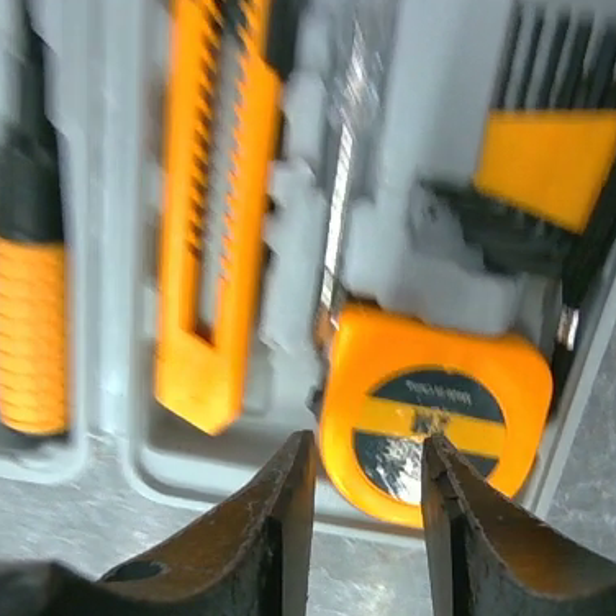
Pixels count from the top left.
> The tape measure at pixel (408, 379) closer than 5.4 cm to the fingertips?
Yes.
> The screwdriver at pixel (27, 243) closer than 5 cm to the fingertips?
No.
